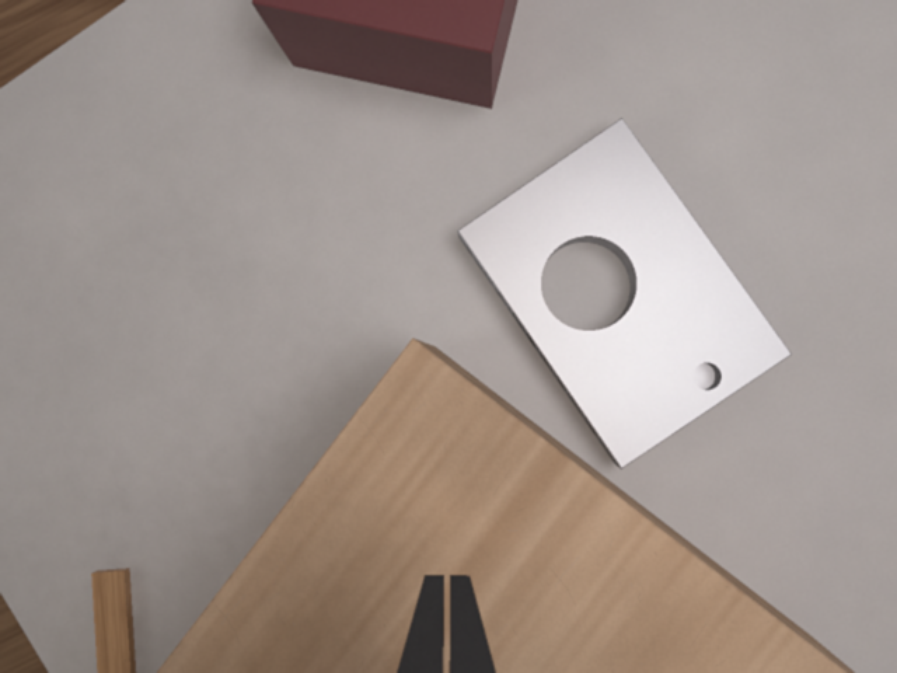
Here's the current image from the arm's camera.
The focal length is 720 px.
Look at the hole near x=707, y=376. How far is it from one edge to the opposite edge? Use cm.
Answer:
1.0
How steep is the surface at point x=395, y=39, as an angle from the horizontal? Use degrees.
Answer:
89
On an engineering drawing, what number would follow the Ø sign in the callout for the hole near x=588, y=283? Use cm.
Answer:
3.3
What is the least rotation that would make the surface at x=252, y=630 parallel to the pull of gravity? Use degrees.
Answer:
90
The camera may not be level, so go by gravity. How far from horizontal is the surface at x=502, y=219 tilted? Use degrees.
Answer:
0
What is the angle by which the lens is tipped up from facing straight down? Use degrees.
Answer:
4
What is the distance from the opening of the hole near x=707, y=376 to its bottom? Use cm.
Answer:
0.7
